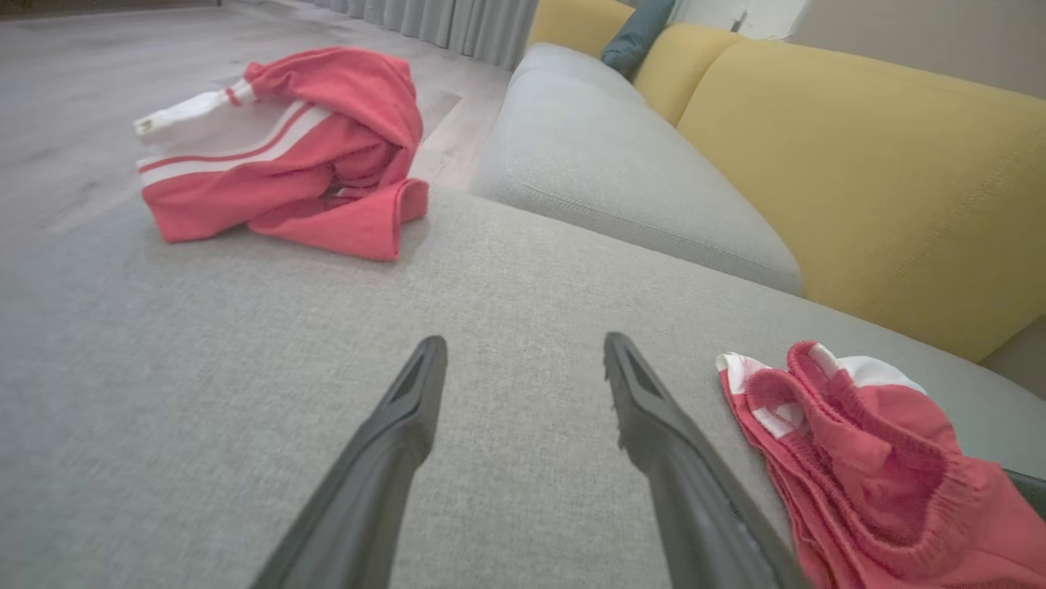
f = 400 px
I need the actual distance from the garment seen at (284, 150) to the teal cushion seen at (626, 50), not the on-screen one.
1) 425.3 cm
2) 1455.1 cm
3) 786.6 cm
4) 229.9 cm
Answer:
4) 229.9 cm
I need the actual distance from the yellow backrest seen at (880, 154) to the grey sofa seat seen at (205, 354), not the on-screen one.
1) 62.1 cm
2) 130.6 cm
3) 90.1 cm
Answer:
3) 90.1 cm
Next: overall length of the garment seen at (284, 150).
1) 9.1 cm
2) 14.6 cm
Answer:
2) 14.6 cm
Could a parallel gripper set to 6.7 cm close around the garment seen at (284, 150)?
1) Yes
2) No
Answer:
2) No
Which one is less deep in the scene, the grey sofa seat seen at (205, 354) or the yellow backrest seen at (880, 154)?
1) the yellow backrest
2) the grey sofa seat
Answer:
2) the grey sofa seat
